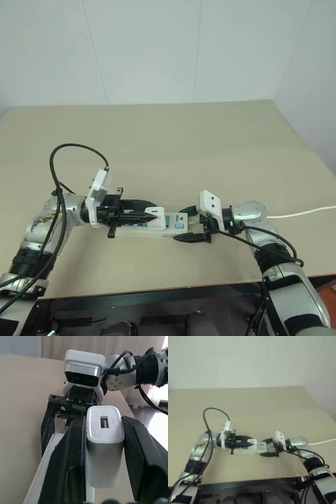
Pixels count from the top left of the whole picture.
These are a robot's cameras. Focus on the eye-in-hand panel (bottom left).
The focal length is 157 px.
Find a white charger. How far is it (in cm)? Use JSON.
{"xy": [104, 451], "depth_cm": 8.6}
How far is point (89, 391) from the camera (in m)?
0.219
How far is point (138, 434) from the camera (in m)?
0.073
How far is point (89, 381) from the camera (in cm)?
19.9
